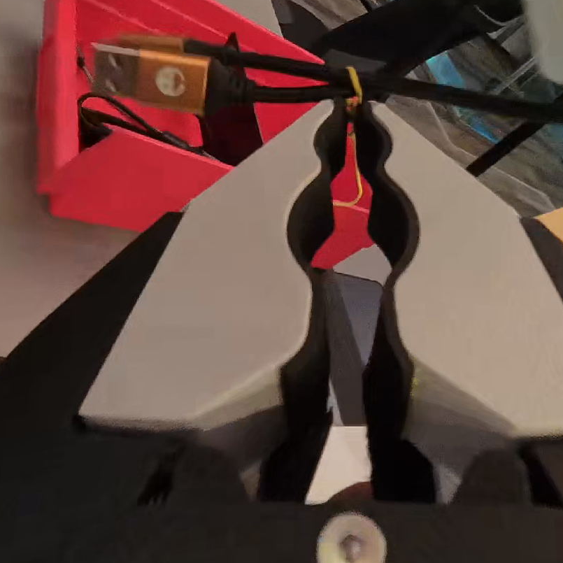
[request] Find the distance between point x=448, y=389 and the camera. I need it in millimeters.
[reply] Roughly 69 mm.
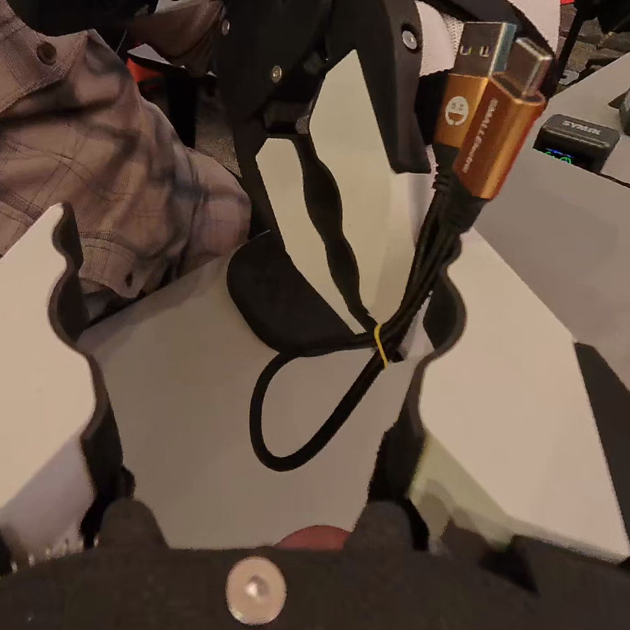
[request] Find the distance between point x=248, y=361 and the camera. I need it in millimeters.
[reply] Roughly 355 mm.
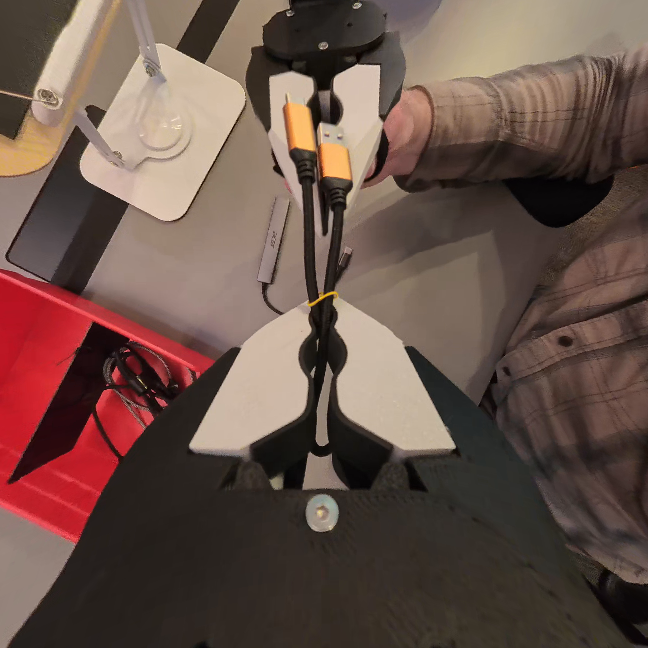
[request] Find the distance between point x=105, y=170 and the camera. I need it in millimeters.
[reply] Roughly 385 mm.
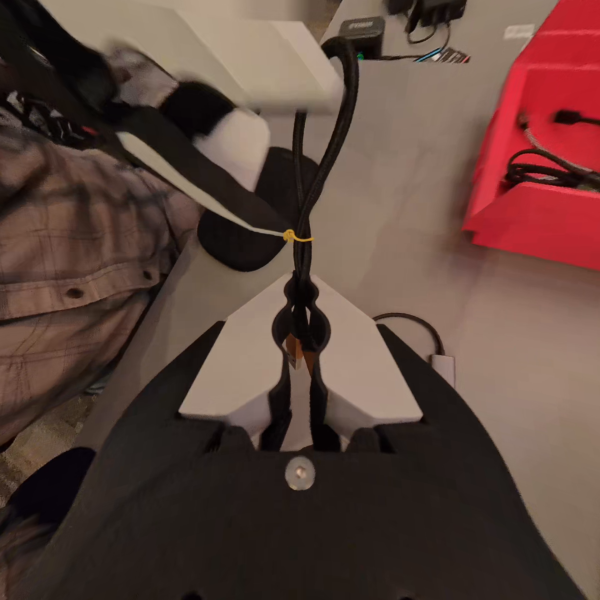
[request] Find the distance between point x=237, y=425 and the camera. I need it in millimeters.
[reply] Roughly 63 mm.
